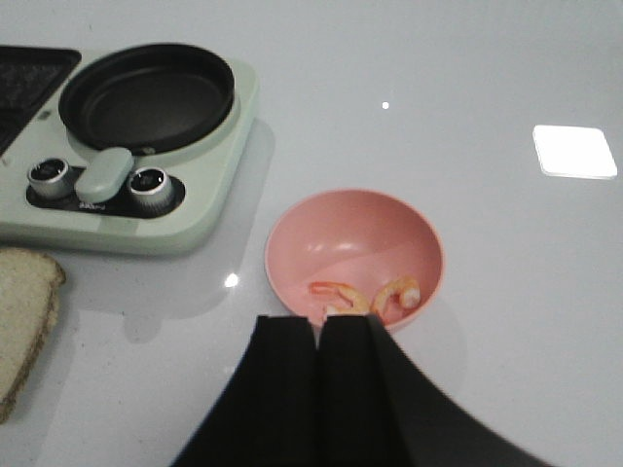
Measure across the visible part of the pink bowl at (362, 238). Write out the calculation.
Physical size ≈ 13.1 cm
Edge pixels: (265, 254), (443, 262)
Apparent size = √((443 - 265)² + (262 - 254)²) = 178 px
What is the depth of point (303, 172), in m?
0.49
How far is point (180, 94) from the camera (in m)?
0.49
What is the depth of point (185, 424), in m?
0.33
